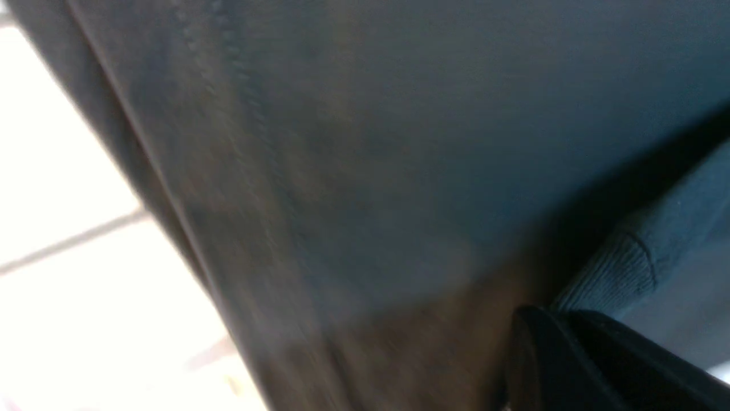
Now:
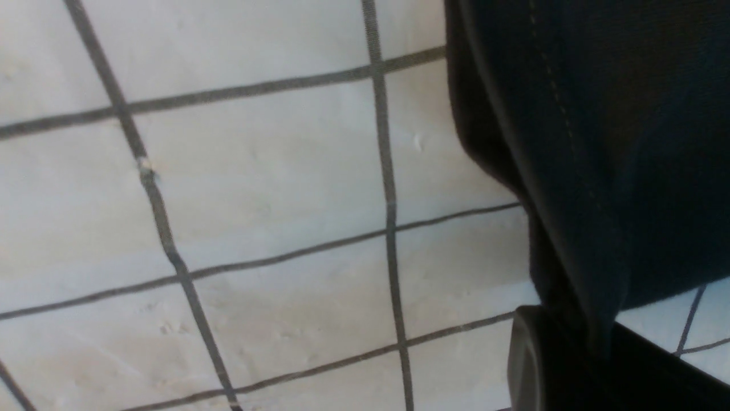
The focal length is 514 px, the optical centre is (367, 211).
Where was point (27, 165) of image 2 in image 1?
out of view
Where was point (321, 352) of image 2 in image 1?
out of view
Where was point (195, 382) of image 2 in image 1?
out of view
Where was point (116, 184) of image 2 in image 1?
out of view
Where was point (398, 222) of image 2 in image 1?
out of view
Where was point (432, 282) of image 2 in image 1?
out of view
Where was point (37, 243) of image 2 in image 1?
out of view
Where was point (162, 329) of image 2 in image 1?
out of view
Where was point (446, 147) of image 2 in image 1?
out of view
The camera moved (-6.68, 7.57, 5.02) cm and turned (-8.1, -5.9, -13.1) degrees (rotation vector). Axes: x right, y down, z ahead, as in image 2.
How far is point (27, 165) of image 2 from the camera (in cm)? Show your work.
In image 1: out of view, so can't triangulate
Estimated depth ≈ 9.5 cm
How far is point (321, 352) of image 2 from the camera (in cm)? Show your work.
In image 1: out of view, so can't triangulate
Estimated depth ≈ 13.8 cm
